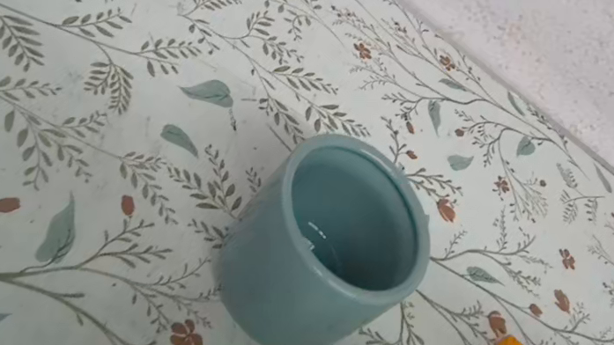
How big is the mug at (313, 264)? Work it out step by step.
Physical span ≈ 9.8 cm
Edges: (249, 336), (399, 170)
Span in the image = sqrt((399 - 249)^2 + (336 - 170)^2) = 224 px
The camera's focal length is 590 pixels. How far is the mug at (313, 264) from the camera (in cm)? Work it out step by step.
Depth = focal length * physical span / span in the image = 590 * 9.8 / 224 = 25.8 cm
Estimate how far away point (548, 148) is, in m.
0.521
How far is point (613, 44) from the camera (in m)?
0.542
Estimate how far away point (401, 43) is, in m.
0.482
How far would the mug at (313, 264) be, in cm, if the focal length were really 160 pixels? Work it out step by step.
Depth = focal length * physical span / span in the image = 160 * 9.8 / 224 = 7.0 cm
